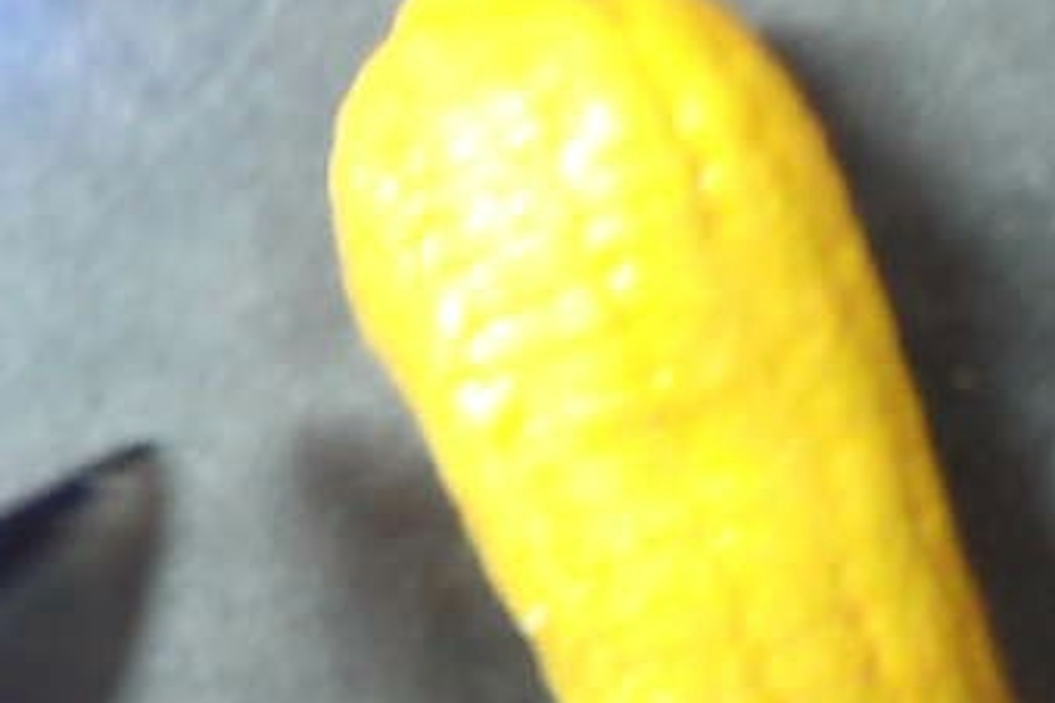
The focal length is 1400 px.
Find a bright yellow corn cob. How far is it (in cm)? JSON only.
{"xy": [611, 278], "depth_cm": 10.8}
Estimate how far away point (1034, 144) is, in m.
0.140
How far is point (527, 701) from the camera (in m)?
0.146
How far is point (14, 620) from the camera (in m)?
0.098
